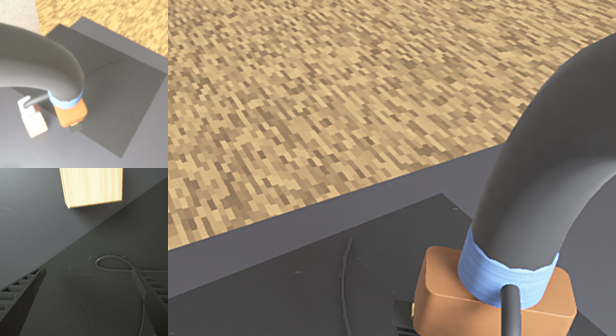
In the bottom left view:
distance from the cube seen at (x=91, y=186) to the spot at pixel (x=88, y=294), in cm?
16.4 cm.
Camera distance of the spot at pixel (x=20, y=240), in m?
0.149 m.
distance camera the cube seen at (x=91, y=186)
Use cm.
9.6 cm.
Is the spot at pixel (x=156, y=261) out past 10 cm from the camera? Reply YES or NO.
YES.
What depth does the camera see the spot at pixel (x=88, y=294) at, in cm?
20.8 cm.
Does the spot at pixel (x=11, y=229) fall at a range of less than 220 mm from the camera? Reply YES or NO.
YES.
